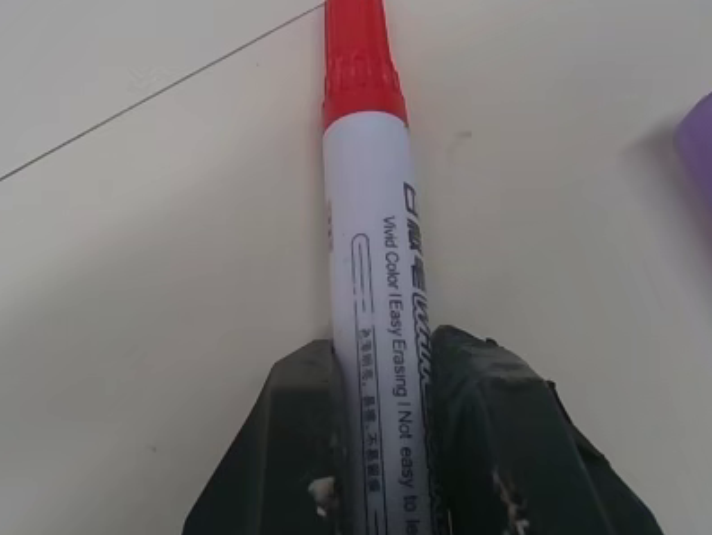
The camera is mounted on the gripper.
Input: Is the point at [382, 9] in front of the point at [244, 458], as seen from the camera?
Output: no
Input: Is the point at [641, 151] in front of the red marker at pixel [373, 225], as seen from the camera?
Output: no
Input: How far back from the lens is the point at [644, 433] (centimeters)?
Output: I'd say 10.3 cm.
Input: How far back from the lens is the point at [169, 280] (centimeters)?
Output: Its depth is about 11.4 cm.
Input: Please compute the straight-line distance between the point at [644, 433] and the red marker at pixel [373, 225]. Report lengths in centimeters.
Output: Close to 5.0 cm.
